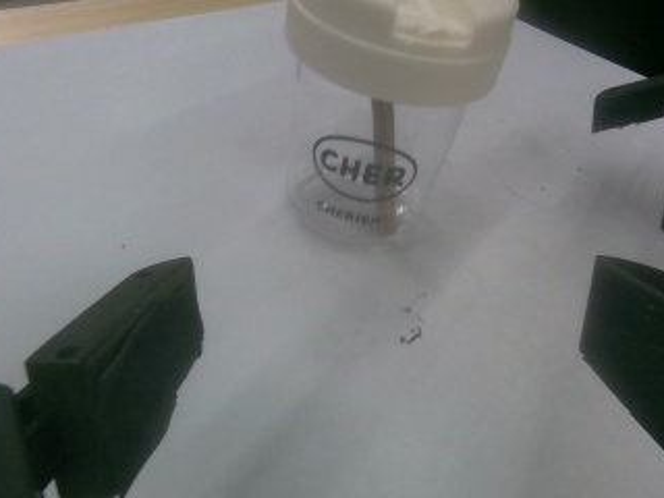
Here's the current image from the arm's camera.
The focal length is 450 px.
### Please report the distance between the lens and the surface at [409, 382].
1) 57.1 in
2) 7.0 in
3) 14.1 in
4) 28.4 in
2) 7.0 in

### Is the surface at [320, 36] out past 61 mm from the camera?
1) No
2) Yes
2) Yes

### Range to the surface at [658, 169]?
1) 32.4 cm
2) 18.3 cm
1) 32.4 cm

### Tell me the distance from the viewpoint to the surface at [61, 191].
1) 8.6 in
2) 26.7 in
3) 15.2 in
1) 8.6 in

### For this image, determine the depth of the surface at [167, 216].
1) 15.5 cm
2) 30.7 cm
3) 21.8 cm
3) 21.8 cm

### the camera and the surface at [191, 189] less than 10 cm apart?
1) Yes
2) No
2) No

